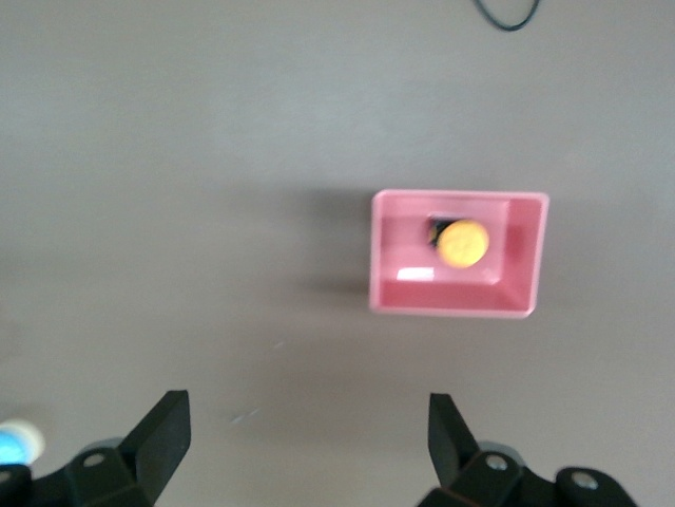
Question: Distance between the point at (270, 279) and the yellow button seen at (462, 241) please
Report lengths in m. Return JSON.
Answer: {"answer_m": 0.210}

Question: i need the depth for the yellow button seen at (462, 241)
Report lengths in m. Return JSON.
Answer: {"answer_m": 0.338}

Question: What depth does the camera see the point at (483, 66) at? Report lengths in m. Return JSON.
Answer: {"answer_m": 0.384}

Question: How far back from the lens is the pink box seen at (449, 300)? Report lengths in m. Return JSON.
Answer: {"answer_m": 0.398}

Question: How much distance lies between the point at (483, 66) and the pink box seen at (449, 300), point to point? Report lengths in m. Return JSON.
Answer: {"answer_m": 0.226}

Question: Quick one: depth of the point at (354, 304)? Report lengths in m. Return JSON.
Answer: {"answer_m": 0.445}

